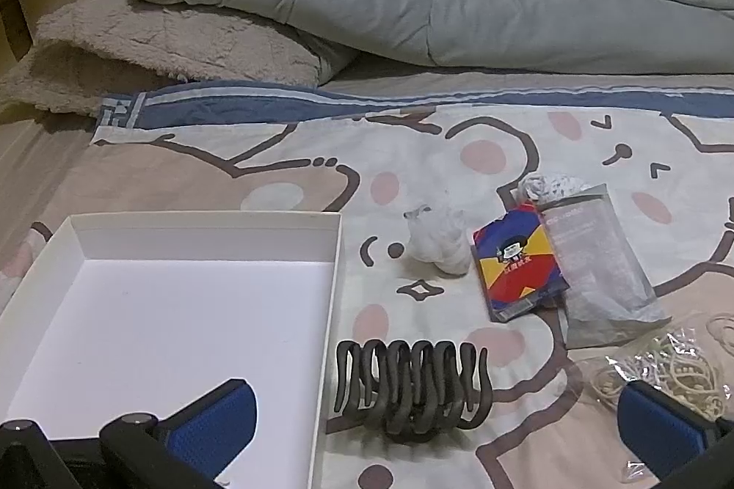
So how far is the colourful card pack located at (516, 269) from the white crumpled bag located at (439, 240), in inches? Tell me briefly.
It's about 2.6 inches.
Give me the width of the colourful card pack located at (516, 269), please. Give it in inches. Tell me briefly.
Approximately 2.5 inches.
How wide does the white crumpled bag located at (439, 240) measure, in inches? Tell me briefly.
Maybe 1.9 inches.
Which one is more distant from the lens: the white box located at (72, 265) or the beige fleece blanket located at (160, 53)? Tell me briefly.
Farther: the beige fleece blanket
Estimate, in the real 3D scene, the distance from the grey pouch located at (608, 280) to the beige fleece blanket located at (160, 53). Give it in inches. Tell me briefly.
Straight line: 23.1 inches.
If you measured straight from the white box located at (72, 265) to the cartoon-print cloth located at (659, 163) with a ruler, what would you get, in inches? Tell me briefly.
I'd say 23.5 inches.
